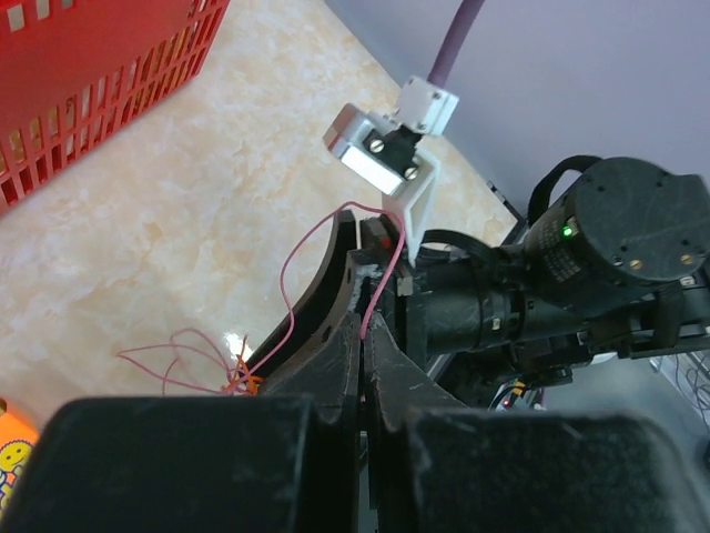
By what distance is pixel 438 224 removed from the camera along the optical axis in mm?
581

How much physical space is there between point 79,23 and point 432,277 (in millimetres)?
250

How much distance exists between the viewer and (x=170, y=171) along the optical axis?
43.1 centimetres

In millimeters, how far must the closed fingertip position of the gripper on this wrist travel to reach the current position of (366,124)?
86

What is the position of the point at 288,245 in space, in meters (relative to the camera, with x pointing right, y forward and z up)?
(-0.077, 0.464, 0.023)

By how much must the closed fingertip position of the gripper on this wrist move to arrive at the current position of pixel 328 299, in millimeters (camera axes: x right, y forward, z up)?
(-19, 99, 1)

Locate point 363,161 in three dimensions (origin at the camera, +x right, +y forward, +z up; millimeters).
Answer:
(1, 189, 46)

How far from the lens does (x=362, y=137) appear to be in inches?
7.29

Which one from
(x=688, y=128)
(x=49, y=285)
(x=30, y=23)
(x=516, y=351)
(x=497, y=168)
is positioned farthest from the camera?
(x=497, y=168)

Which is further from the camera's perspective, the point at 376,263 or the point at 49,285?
the point at 49,285

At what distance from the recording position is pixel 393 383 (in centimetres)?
8.7

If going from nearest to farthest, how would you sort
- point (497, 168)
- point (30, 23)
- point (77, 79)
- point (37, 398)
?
1. point (30, 23)
2. point (77, 79)
3. point (37, 398)
4. point (497, 168)

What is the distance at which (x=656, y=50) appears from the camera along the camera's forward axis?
0.504 meters

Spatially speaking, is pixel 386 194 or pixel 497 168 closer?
pixel 386 194

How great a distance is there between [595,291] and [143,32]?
0.344 meters

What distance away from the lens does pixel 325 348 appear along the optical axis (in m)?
0.110

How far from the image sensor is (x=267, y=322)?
1.385ft

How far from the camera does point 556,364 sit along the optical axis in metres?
0.389

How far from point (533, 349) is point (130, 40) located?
16.33 inches

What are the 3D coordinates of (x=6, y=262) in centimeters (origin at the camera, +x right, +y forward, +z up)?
(-28.1, 33.9, 0.4)

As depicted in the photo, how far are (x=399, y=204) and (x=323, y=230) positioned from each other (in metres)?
0.301

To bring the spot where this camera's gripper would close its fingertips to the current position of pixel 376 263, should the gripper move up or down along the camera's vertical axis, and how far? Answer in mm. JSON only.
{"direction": "up", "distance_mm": 21}

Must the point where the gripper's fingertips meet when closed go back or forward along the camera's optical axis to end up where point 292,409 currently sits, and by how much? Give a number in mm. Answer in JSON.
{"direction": "back", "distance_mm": 114}

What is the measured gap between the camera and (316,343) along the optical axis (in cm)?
21.3

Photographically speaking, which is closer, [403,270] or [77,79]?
[403,270]

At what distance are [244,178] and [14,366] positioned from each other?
262mm

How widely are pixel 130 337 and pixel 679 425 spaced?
2.513 ft
